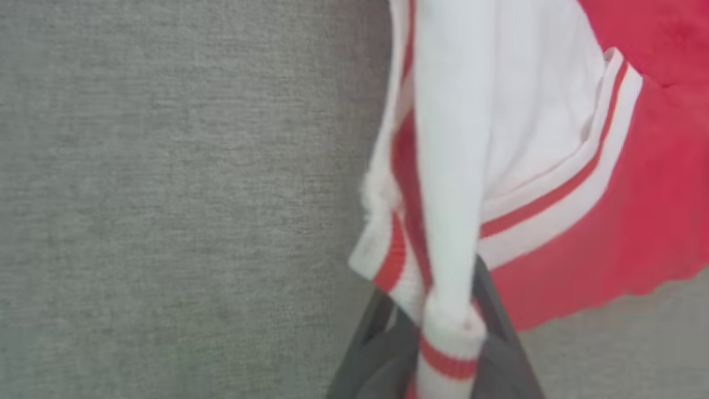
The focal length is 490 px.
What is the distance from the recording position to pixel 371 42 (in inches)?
7.59

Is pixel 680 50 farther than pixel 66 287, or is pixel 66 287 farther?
pixel 680 50

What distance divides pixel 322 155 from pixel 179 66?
0.180 ft

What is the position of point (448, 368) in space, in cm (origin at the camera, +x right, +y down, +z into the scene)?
(1.4, 2.5, 7.1)

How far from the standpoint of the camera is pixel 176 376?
16.0cm

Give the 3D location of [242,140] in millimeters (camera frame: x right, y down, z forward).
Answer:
(-36, -20, 177)

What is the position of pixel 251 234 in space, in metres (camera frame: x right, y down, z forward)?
(-0.033, 0.011, 0.170)

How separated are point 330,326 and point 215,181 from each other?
0.060m

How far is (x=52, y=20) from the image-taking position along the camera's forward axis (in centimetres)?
18.3

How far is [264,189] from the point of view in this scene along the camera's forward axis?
6.84 inches

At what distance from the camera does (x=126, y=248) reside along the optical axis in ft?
0.545

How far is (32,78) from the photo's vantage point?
17.6 cm

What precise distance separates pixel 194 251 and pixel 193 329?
2.4 cm

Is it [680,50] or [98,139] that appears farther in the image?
[680,50]

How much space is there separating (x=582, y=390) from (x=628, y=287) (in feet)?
0.149

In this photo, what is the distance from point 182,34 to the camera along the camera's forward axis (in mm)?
186

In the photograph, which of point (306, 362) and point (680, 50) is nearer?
point (306, 362)

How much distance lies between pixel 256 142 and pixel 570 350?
13.9 centimetres

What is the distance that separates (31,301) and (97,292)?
1.7 cm

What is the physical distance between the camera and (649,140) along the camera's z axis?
17.7 centimetres

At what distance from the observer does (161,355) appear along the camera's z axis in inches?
6.32
